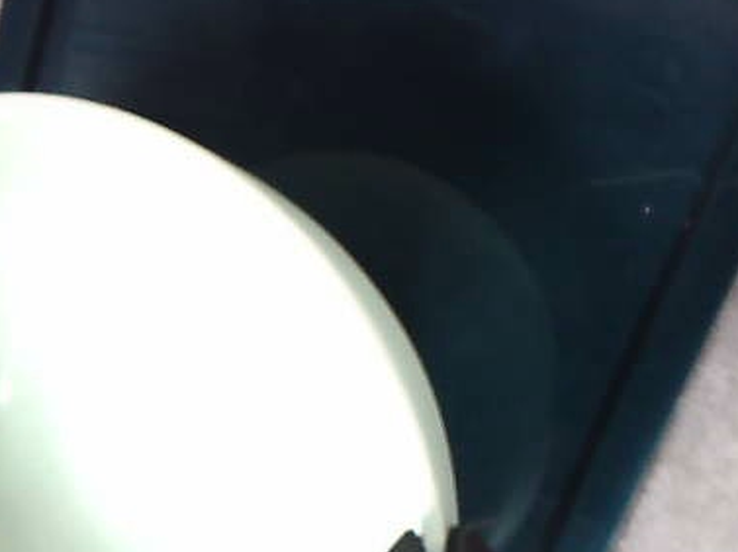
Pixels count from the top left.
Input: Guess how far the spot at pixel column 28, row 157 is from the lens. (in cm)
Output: Close to 15.1 cm.
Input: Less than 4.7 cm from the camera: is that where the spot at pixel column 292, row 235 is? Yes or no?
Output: No.
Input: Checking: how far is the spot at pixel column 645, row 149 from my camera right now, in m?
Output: Looks like 0.159 m.
